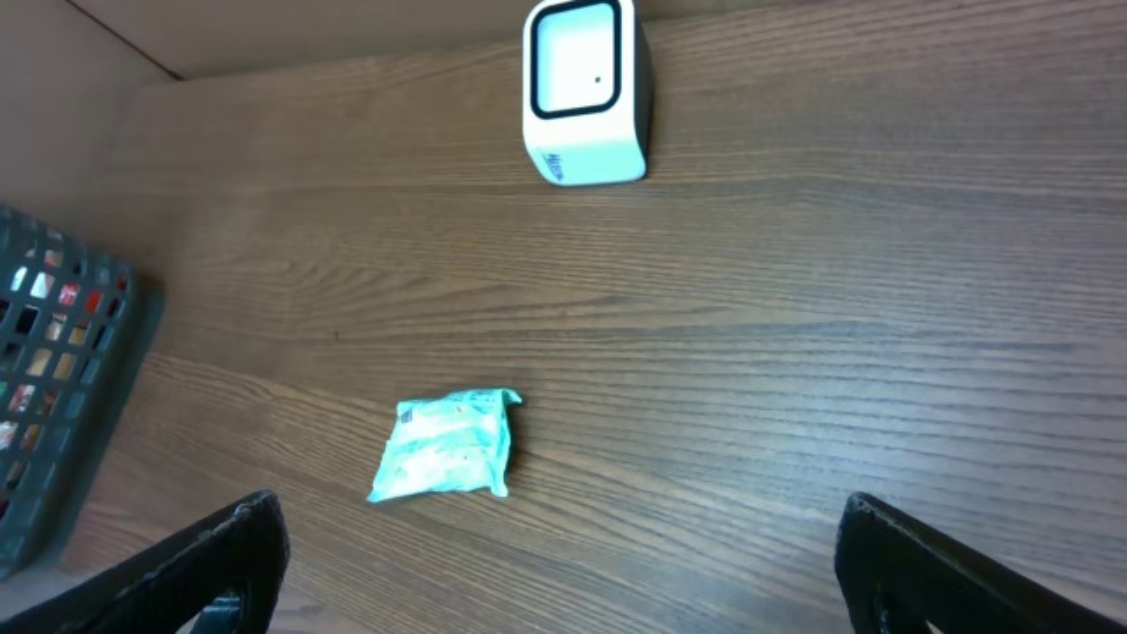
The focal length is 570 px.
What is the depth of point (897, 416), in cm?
33.4
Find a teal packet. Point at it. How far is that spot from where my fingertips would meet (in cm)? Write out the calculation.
Where the fingertips would meet: at (557, 524), depth ≈ 9.5 cm
Teal packet: at (448, 442), depth ≈ 41.8 cm
Ahead = object depth - fingertip depth = 41.8 - 9.5 = 32.3 cm
Right of the fingertips ≈ -8.0 cm
Down from the fingertips ≈ 5.9 cm
Total distance = √(ahead² + right² + down²) = √(32.3² + (-8.0)² + 5.9²) = 33.8 cm
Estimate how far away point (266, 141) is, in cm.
68.4
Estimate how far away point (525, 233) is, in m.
0.485
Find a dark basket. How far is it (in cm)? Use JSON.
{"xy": [76, 302], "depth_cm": 57.8}
